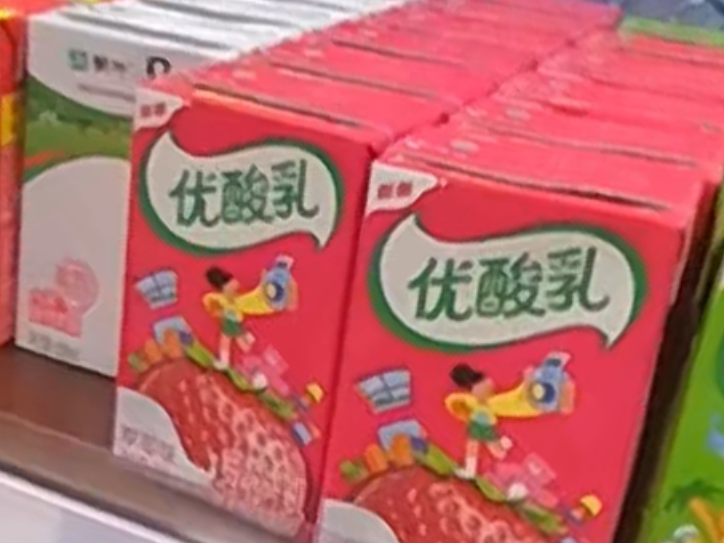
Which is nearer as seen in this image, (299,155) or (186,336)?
(299,155)

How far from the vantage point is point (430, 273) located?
0.26 meters

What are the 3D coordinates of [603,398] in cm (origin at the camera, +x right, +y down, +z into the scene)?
(4.9, 2.6, 25.2)

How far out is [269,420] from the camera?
0.982ft

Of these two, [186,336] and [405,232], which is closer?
[405,232]

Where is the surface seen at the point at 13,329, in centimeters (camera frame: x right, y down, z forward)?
(-11.1, 1.9, 38.0)

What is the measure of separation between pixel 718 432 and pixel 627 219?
48 mm

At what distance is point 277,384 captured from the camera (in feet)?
0.96

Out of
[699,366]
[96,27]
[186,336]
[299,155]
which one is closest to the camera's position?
[699,366]

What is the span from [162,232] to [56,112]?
0.08 metres

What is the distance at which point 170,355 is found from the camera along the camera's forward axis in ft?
1.02

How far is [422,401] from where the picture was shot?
267mm

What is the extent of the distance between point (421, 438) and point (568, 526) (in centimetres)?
3.6

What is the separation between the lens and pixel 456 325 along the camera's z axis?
260mm

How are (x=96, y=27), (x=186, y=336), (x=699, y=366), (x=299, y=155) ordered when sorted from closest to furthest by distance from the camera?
(x=699, y=366)
(x=299, y=155)
(x=186, y=336)
(x=96, y=27)

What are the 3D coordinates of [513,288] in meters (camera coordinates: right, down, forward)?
(0.031, 0.003, 0.253)

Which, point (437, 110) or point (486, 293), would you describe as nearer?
point (486, 293)

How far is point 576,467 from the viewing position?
10.17 inches

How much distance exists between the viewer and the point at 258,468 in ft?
0.99

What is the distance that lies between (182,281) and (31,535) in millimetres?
75

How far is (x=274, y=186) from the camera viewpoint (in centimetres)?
28.1

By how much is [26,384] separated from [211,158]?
0.13 metres

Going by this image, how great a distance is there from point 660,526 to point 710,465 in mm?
17
